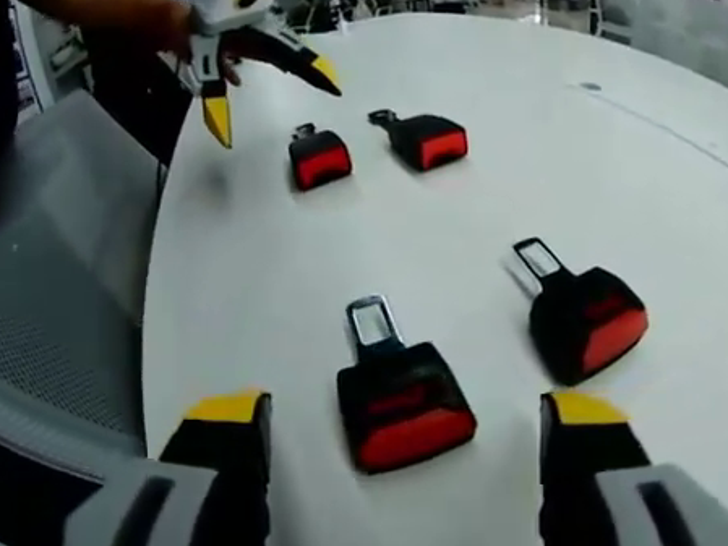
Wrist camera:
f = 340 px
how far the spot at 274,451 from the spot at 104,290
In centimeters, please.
20.3 centimeters
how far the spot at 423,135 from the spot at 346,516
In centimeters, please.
26.0 centimeters
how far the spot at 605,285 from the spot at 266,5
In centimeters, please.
35.6 centimeters
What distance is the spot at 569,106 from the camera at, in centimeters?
33.0 centimeters
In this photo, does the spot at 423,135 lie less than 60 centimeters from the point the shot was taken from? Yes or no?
yes
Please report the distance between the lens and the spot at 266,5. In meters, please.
0.246 meters
